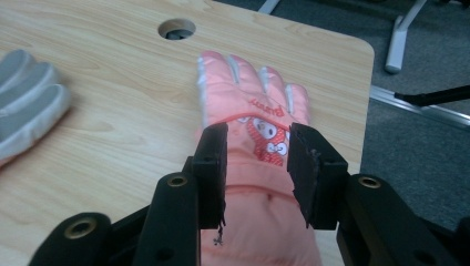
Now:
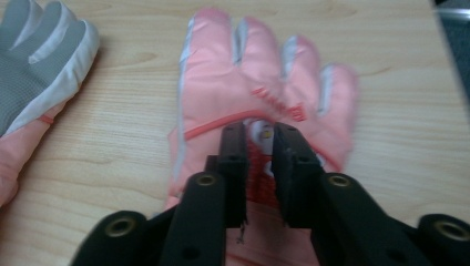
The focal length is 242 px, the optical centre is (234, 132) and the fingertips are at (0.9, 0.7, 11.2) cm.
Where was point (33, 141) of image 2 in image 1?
out of view
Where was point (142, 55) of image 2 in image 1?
[101, 125]
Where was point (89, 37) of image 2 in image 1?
[58, 102]
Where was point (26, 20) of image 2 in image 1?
[14, 72]
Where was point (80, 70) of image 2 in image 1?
[39, 129]
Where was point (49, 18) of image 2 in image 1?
[34, 75]
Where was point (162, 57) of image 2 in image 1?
[117, 131]
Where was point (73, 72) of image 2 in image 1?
[31, 132]
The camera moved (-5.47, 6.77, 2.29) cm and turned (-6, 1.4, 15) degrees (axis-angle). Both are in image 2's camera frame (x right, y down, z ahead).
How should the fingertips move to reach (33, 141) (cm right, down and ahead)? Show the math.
In image 1: out of view, so can't triangulate
Depth ≈ 15.7 cm
Right of the camera ≈ -13.2 cm
Down from the camera ≈ 0.6 cm
Offset = (right, down, depth) − fingertips = (-13.2, 0.6, 15.7) − (0.9, 0.7, 11.2) = (-14.1, -0.1, 4.5) cm
Is that point where the fingertips would close? no
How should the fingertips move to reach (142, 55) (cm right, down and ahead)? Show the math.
In image 1: (101, 125)
Lens distortion: small
Without the rotation = (101, 125) rotated by (6, -1.4, -15) degrees = (93, 136)
Disparity in y = 136 − 55 = 81 px
Pixels from centre = 136 − 132 = 4 px
Depth = (focal length × move down − pixels from centre × move ahead) / disparity = (242 × 6.77 − 4 × 2.29) / 81 = (1638.34 − 9.16) / 81 = 1629.18 / 81 = 20.1 cm
Right of the camera = (x − centre x) × depth / focal length = (142 − 234) × 20.1 / 242 = -7.6 cm
Down from the camera = (y − centre y) × depth / focal length = (55 − 132) × 20.1 / 242 = -6.4 cm
Offset = (right, down, depth) − fingertips = (-7.6, -6.4, 20.1) − (0.9, 0.7, 11.2) = (-8.5, -7.1, 8.9) cm
Is that point where the fingertips would close? no
